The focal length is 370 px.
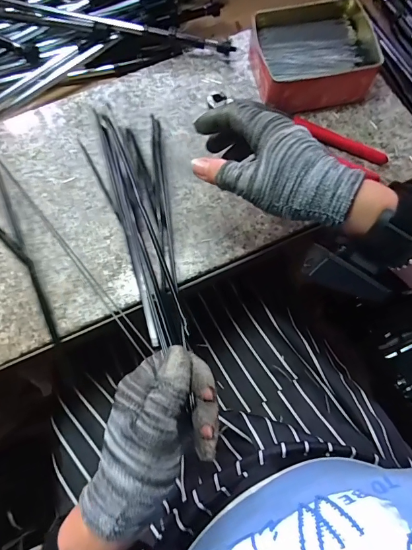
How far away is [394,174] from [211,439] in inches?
12.78

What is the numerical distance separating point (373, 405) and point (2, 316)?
445 millimetres

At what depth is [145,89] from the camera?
423 mm

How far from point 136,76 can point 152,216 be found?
7.43 inches

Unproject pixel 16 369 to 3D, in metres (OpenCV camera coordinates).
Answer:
(-0.444, 0.221, 0.865)

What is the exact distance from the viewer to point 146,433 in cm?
22.0

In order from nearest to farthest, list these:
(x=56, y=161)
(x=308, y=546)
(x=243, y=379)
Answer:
(x=308, y=546) → (x=56, y=161) → (x=243, y=379)

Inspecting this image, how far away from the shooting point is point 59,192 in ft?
1.263

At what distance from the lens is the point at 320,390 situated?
1.502ft

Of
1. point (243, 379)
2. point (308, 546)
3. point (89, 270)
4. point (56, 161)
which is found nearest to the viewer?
point (308, 546)

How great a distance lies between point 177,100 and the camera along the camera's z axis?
418 mm

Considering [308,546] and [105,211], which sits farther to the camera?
[105,211]

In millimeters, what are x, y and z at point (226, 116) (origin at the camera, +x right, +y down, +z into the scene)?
(16, -127, 292)

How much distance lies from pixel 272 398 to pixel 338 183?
29.9cm

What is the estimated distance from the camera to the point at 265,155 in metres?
0.264

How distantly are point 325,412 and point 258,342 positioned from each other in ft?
0.377

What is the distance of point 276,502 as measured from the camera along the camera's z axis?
280 millimetres

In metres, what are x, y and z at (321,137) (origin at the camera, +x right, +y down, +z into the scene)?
(0.125, -0.148, 0.395)

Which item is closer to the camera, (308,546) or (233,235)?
(308,546)

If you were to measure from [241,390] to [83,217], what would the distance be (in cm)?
28.5

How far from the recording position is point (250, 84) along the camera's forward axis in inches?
16.66

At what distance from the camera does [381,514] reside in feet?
0.717

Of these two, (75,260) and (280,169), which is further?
(75,260)
